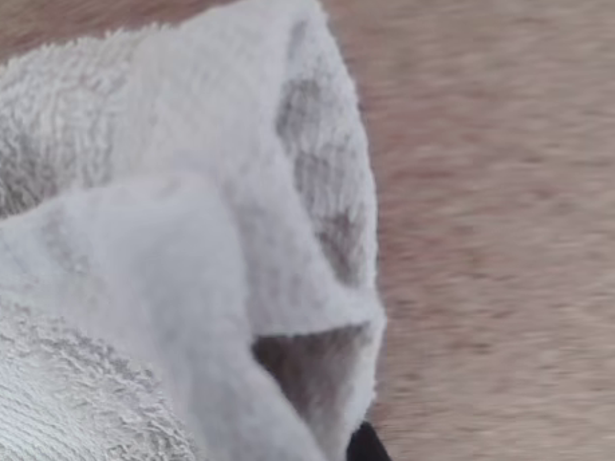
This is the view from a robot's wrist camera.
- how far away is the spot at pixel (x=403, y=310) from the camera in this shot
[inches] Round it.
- 4 inches
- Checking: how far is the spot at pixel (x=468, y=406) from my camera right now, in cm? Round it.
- 10 centimetres
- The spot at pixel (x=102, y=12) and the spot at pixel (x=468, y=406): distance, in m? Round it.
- 0.08 metres
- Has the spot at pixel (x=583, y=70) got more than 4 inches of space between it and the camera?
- Nope
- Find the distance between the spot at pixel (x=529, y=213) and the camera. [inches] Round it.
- 4 inches
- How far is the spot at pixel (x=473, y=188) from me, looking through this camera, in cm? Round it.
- 9 centimetres
